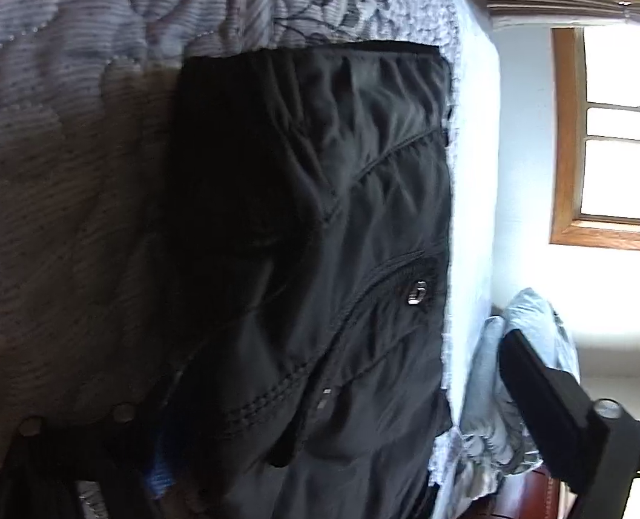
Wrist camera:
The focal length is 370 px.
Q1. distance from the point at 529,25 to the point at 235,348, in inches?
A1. 79.8

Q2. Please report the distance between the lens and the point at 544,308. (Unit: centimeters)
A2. 141.6

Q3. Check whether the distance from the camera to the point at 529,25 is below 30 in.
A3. no

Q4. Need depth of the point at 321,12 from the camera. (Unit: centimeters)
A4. 14.9

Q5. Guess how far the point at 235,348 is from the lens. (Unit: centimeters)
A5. 7.8

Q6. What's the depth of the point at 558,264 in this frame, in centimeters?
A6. 183.0

